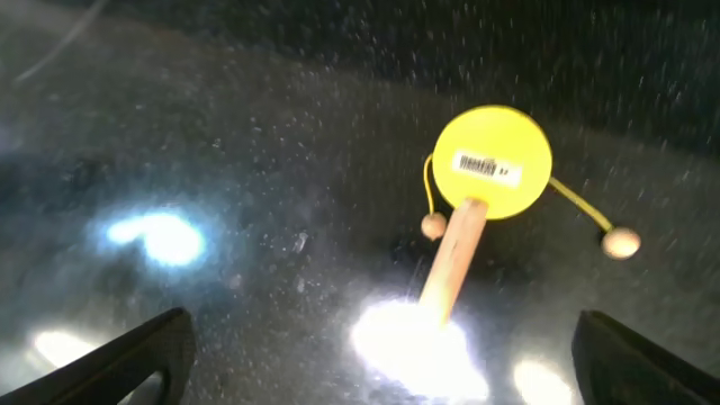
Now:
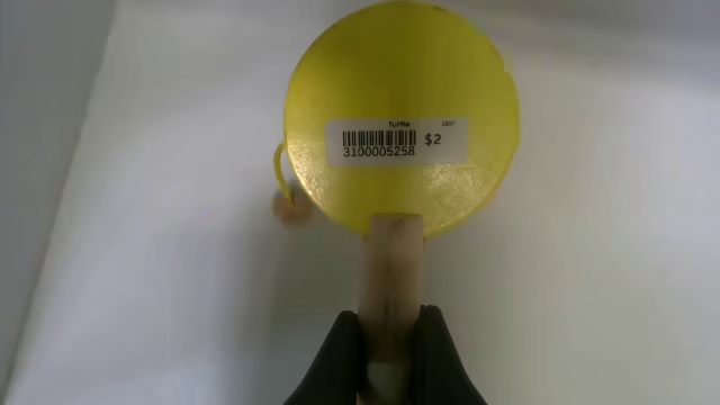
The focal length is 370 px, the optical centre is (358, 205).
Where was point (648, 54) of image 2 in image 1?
out of view
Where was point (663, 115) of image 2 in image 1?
out of view
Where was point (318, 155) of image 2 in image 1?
moved
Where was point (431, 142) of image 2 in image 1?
moved
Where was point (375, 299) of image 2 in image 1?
moved
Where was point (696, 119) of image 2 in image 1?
out of view
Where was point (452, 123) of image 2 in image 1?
moved
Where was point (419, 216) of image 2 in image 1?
moved
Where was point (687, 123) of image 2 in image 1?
out of view
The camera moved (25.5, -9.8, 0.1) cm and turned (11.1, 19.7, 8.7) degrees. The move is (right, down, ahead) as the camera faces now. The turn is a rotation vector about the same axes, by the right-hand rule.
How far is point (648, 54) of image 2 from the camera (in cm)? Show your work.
In image 1: out of view, so can't triangulate
Estimated depth ≈ 14.7 cm
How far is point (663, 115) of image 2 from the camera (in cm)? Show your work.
In image 1: out of view, so can't triangulate
Estimated depth ≈ 14.3 cm
